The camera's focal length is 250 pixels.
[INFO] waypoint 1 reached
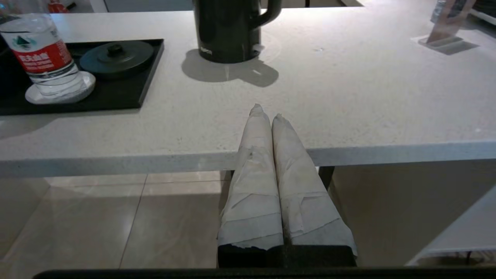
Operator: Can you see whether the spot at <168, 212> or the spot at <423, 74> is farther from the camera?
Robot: the spot at <168, 212>
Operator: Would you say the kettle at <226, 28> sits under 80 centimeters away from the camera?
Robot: yes
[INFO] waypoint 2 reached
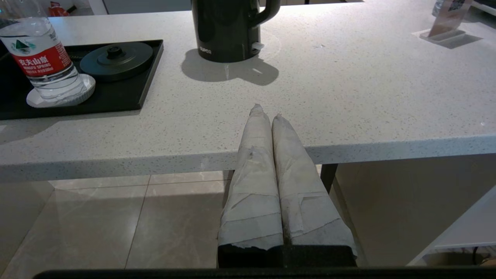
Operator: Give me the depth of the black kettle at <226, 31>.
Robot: about 43.1 centimeters
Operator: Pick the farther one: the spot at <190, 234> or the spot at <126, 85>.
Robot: the spot at <190, 234>
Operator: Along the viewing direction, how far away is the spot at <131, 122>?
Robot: about 35.3 centimeters
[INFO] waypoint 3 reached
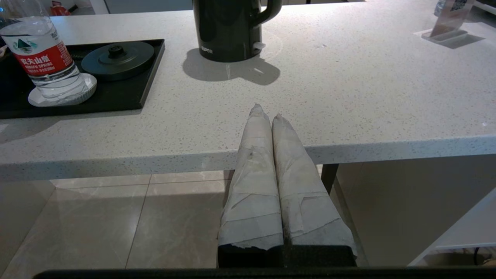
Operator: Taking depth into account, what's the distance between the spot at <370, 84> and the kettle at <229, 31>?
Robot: about 25.5 centimeters
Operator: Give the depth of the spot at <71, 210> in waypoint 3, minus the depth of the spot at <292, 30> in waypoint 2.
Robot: 58.6 centimeters
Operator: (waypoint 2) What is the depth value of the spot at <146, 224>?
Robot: about 108.2 centimeters
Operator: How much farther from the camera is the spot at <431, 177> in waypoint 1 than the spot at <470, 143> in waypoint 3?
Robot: 27.5 centimeters
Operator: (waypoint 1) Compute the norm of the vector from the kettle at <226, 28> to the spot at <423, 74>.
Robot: about 35.7 centimeters
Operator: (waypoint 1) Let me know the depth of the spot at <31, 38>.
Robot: about 31.6 centimeters
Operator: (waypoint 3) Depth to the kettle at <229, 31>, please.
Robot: about 43.1 centimeters
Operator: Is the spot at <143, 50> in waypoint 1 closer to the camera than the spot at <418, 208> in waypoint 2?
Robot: yes
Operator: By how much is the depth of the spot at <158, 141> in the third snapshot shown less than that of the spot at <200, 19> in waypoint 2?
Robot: 10.4 centimeters
